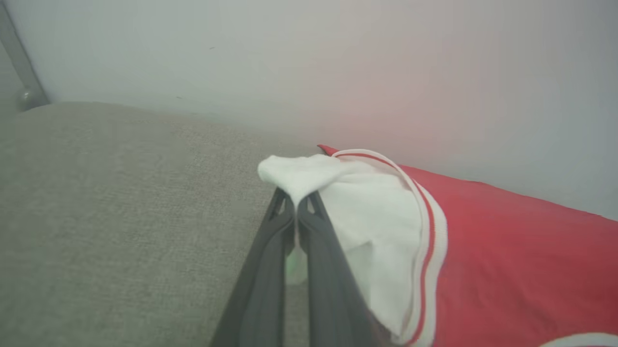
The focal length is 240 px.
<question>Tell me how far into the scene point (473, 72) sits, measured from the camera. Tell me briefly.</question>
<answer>The camera is separated from point (473, 72) by 38 cm.</answer>
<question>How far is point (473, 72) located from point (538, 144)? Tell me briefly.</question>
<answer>The distance from point (473, 72) to point (538, 144) is 23 cm.</answer>
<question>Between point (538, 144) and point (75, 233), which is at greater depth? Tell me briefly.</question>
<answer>Comparing how far point (538, 144) and point (75, 233) are from the camera, the farther is point (538, 144).</answer>
